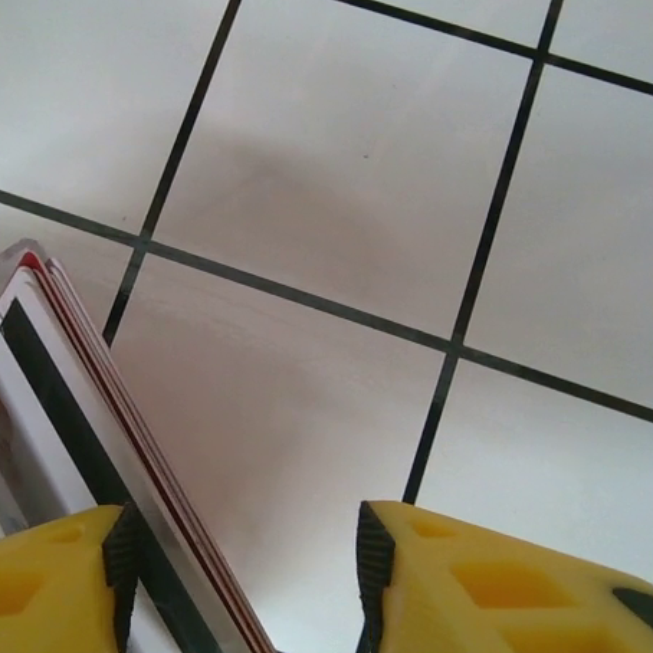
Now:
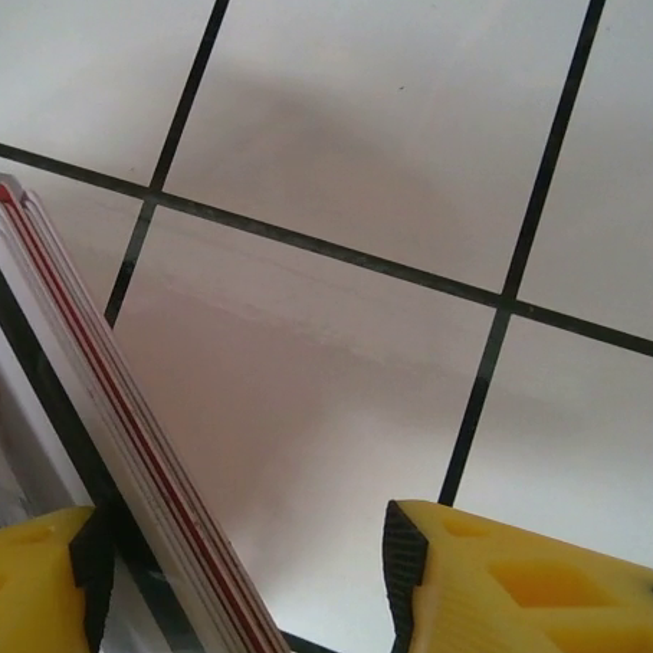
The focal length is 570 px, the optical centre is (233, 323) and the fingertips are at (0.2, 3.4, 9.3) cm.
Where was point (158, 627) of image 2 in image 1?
[167, 627]
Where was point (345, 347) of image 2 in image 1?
[318, 384]
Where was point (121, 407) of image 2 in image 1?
[132, 440]
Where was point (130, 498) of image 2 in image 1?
[144, 507]
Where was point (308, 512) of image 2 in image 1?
[282, 530]
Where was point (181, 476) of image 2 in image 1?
[181, 496]
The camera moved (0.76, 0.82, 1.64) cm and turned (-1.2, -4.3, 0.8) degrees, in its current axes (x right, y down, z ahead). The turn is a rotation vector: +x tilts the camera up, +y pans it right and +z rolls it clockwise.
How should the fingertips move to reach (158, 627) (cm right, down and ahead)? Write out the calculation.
In image 1: (167, 627)
Lens distortion: small
Without the rotation = (167, 627) rotated by (1.2, 4.3, -0.8) degrees = (215, 611)
Parallax in x = 215 - 158 = 57 px
Pixels from centre = 215 - 233 = -18 px
Depth = (focal length * move right - pixels from centre * move ahead) / parallax = (570 * 0.76 - (-18) * 1.64) / 57 = (433.2 - (-29.52)) / 57 = 462.72 / 57 = 8.1 cm
Right of the camera = (x - centre x) * depth / focal length = (158 - 233) * 8.1 / 570 = -1.1 cm
Down from the camera = (y - centre y) * depth / focal length = (627 - 323) * 8.1 / 570 = 4.3 cm
Offset = (right, down, depth) - fingertips = (-1.1, 4.3, 8.1) - (0.2, 3.4, 9.3) = (-1.3, 0.9, -1.2) cm
Would closing now pinch that exact spot? yes
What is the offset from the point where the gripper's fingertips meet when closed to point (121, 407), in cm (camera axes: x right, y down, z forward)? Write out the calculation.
In image 1: (132, 440)
Lens distortion: small
Without the rotation = (132, 440) rotated by (1.2, 4.3, -0.8) degrees = (177, 428)
Parallax in x = 177 - 121 = 56 px
Pixels from centre = 177 - 233 = -56 px
Depth = (focal length * move right - pixels from centre * move ahead) / parallax = (570 * 0.76 - (-56) * 1.64) / 56 = (433.2 - (-91.84)) / 56 = 525.04 / 56 = 9.4 cm
Right of the camera = (x - centre x) * depth / focal length = (121 - 233) * 9.4 / 570 = -1.8 cm
Down from the camera = (y - centre y) * depth / focal length = (407 - 323) * 9.4 / 570 = 1.4 cm
Offset = (right, down, depth) - fingertips = (-1.8, 1.4, 9.4) - (0.2, 3.4, 9.3) = (-2.0, -2.0, 0.1) cm
Would closing now pinch that exact spot? no
